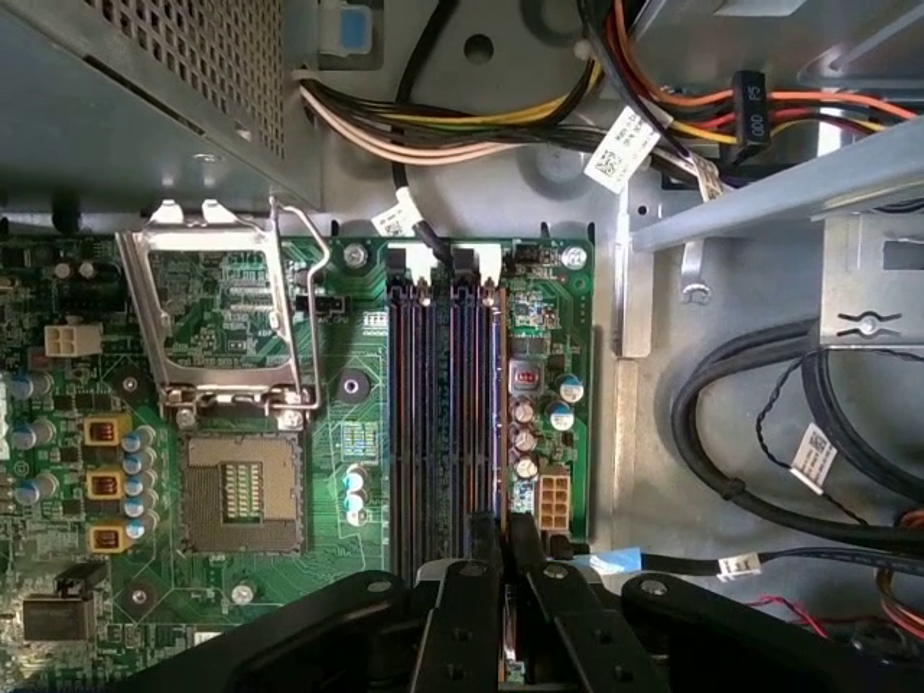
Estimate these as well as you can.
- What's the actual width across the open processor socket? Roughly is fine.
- About 0.04 m.
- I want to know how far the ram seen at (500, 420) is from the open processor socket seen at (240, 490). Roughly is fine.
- About 0.09 m.
